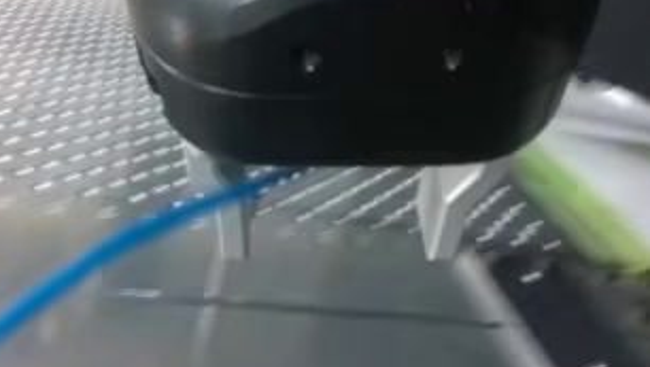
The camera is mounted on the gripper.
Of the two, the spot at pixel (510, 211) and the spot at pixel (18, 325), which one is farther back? The spot at pixel (510, 211)
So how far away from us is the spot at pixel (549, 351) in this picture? 25.9 centimetres
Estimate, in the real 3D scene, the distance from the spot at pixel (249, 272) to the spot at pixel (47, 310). 8.0 centimetres
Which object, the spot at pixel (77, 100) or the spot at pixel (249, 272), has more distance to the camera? The spot at pixel (77, 100)
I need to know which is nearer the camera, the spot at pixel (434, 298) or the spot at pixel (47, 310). The spot at pixel (47, 310)
